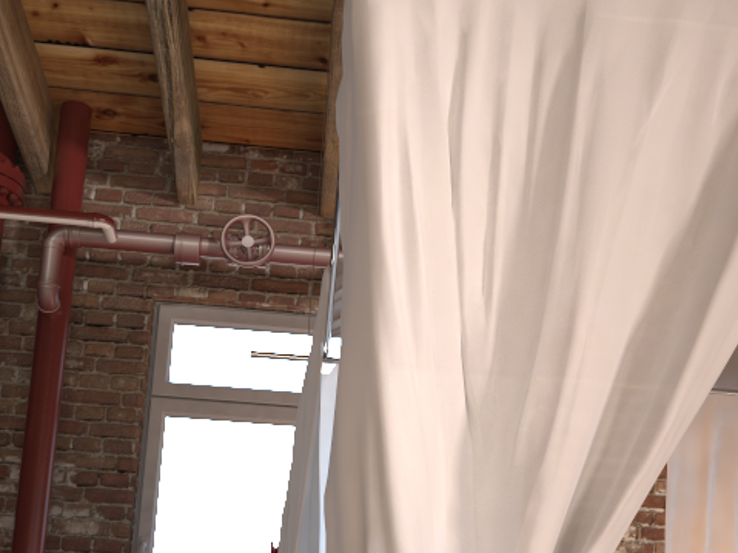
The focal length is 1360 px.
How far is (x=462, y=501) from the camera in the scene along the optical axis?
78.9 inches

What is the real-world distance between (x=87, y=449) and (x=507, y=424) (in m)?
3.71

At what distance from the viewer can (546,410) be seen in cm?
198

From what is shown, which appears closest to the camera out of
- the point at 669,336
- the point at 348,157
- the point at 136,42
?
the point at 669,336

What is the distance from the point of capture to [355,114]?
85.1 inches

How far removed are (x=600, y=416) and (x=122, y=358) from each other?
3.82 m

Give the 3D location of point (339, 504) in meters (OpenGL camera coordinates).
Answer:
(-0.04, -0.33, -1.99)

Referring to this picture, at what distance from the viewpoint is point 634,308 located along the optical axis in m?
2.09

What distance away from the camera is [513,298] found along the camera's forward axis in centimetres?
209

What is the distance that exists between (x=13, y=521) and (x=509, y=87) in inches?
149

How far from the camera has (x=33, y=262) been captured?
5.72m

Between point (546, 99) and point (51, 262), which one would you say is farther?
point (51, 262)

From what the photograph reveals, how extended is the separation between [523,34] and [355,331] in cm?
54

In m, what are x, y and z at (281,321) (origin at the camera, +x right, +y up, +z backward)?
(-0.37, -0.19, -5.77)

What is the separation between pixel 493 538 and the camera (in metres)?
1.96

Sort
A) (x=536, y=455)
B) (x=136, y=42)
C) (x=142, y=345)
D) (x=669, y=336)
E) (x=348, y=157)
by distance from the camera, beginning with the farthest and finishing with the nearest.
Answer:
(x=142, y=345), (x=136, y=42), (x=348, y=157), (x=669, y=336), (x=536, y=455)

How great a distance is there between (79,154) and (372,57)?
3703 mm

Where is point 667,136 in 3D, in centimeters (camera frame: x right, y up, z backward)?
(46, 22, -216)

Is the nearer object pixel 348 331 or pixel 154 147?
pixel 348 331

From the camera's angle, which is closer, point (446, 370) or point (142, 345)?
point (446, 370)

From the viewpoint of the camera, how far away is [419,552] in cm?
188

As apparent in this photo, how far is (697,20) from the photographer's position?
2208mm

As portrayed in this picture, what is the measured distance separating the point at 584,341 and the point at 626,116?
1.20 feet
